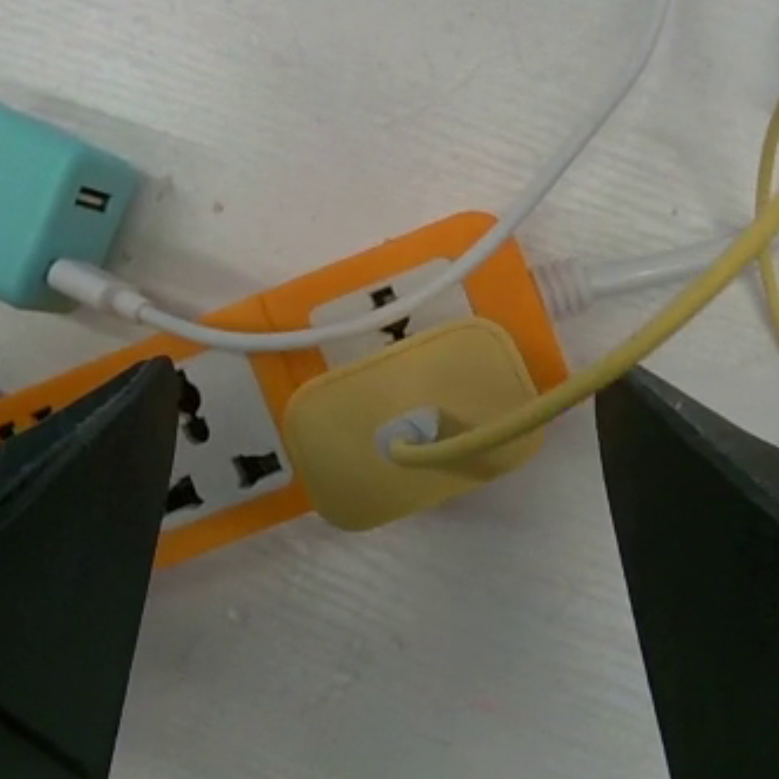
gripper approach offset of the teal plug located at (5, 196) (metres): 0.063
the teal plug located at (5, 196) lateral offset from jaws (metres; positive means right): -0.086
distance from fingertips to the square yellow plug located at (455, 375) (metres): 0.021
